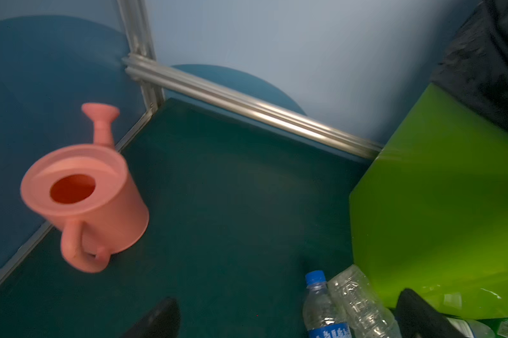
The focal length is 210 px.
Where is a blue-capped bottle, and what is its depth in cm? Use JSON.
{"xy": [328, 329], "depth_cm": 28.3}
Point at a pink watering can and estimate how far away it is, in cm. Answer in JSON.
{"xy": [79, 188], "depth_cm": 25.5}
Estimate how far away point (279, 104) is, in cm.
48.3
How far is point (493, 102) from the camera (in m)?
0.20
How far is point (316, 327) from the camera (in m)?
0.29
